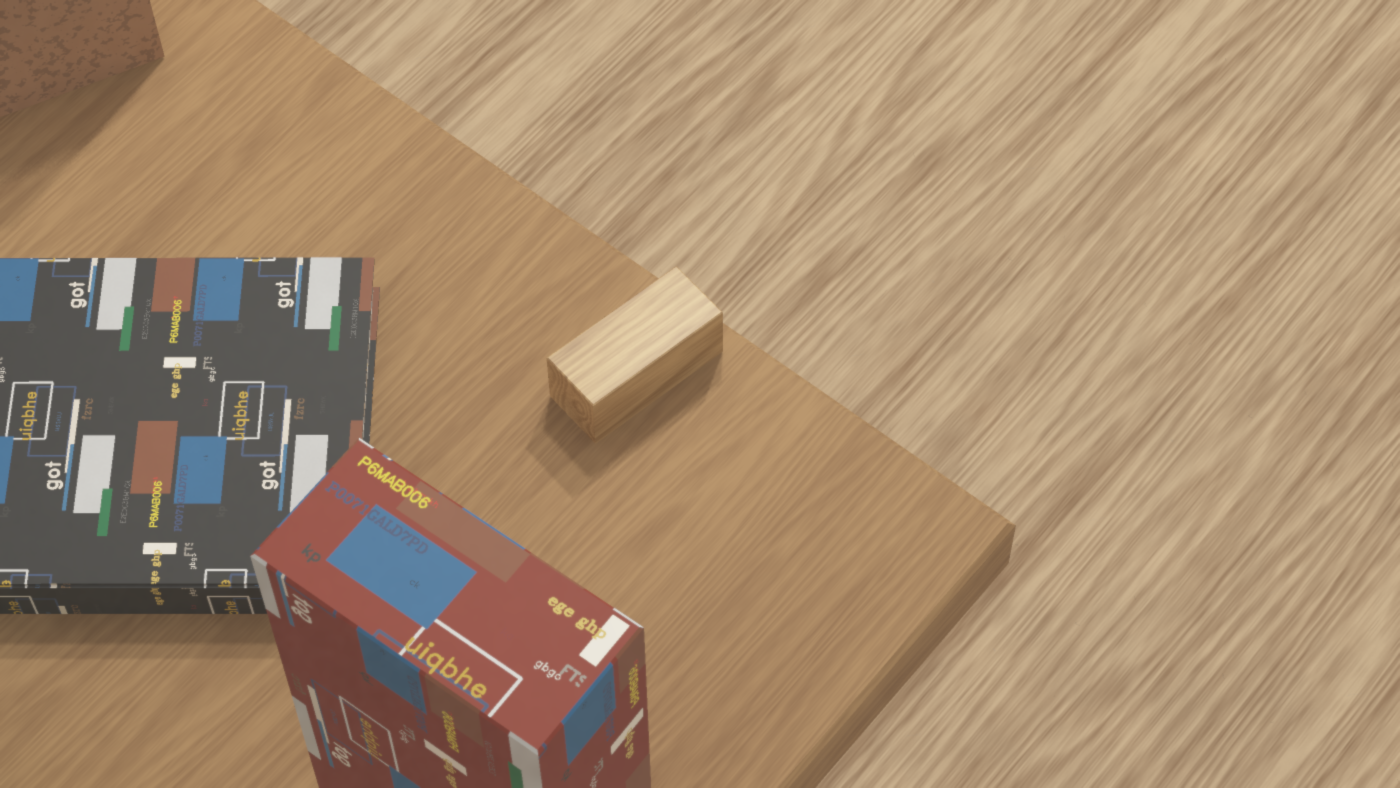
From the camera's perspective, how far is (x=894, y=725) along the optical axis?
1.73 metres

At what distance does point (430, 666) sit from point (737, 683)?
20.4 centimetres

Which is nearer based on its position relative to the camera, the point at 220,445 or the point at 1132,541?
the point at 220,445

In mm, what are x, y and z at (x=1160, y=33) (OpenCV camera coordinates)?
(319, -250, 1999)

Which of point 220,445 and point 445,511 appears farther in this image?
point 220,445

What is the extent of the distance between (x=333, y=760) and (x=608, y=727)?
0.12m

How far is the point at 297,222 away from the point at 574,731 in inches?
12.65

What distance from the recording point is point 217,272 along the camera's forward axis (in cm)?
92.8

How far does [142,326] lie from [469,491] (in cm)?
11.7

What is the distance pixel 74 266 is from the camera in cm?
92.9

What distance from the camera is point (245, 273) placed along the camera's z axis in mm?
927

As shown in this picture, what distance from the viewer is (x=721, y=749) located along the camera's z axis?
0.86 metres

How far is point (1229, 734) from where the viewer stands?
1.73 m

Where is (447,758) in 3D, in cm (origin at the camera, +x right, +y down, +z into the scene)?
(-6.3, 9.1, 72.3)

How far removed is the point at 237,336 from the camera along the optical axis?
0.92 m

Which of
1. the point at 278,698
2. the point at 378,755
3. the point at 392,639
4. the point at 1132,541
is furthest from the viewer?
the point at 1132,541

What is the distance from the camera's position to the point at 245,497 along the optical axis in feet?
2.90

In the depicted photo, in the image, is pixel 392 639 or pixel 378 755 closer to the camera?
pixel 392 639

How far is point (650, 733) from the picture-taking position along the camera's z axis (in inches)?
34.05

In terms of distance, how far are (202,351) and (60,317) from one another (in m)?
0.05

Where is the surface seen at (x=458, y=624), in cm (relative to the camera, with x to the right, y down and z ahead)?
(-5.8, 5.5, 69.1)

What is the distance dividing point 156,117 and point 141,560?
18.1 centimetres

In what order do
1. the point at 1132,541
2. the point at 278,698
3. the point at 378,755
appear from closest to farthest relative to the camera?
1. the point at 378,755
2. the point at 278,698
3. the point at 1132,541
